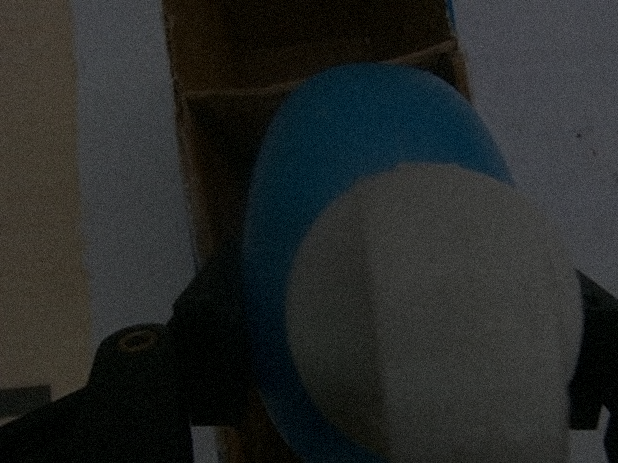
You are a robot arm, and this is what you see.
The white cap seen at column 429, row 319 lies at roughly 2 inches from the camera.
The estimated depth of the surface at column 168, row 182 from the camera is 13 inches.
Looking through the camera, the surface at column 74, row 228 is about 13 inches away.
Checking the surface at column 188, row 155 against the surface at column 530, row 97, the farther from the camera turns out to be the surface at column 530, row 97.
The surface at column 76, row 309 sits 13 inches from the camera.
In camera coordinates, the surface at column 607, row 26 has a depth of 12 inches.
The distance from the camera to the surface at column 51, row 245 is 13 inches.
